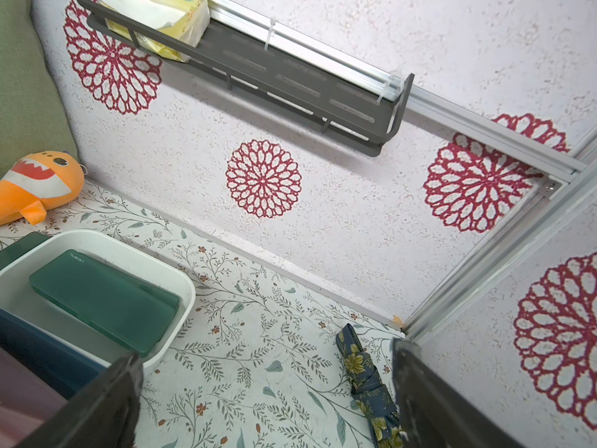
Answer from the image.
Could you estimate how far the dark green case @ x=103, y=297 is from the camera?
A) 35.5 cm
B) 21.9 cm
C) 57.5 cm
A

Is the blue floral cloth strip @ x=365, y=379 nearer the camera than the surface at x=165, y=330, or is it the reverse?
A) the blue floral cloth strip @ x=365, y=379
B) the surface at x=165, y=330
B

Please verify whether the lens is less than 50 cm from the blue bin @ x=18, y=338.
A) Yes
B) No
A

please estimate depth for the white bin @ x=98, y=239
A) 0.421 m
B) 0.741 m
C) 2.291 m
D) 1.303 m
A

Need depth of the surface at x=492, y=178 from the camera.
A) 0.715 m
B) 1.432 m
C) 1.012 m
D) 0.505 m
D

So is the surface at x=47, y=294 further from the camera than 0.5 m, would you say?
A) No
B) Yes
A

